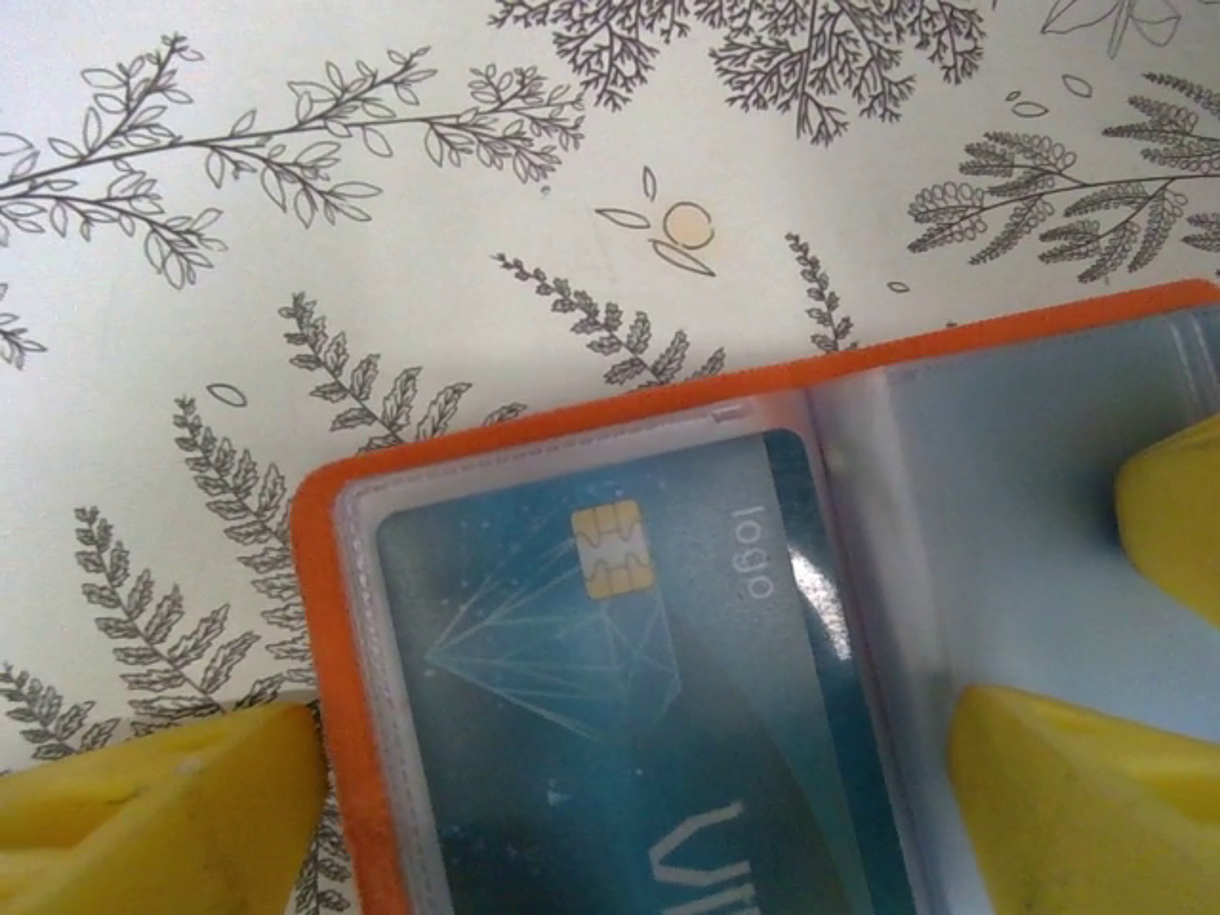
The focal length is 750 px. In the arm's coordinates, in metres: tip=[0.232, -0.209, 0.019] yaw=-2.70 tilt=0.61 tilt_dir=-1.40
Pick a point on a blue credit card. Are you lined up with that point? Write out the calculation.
Blue credit card: at (633, 675)
Going straight down, the gripper lands at: (630, 730)
Offset right in the picture ~ -0.001 m
Offset up in the picture ~ 0.008 m
Picture right, in the arm's axes = (cos(yaw), sin(yaw)) = (cos(-2.70), sin(-2.70)) = (-0.904, -0.427)
Picture up, in the arm's axes = (-sin(yaw), cos(yaw)) = (0.427, -0.904)
Move = offset right * picture right + offset up * picture up = -0.001 * (-0.904, -0.427) + 0.008 * (0.427, -0.904) = (0.004, -0.007) m
Target = tip + move = (0.232, -0.209) + (0.004, -0.007) = (0.236, -0.216) m
Distance to move = sqrt(0.004**2 + (-0.007)**2) = 0.008 m
Lined up (within 0.02 m)? 0.008 < 0.02, so yes
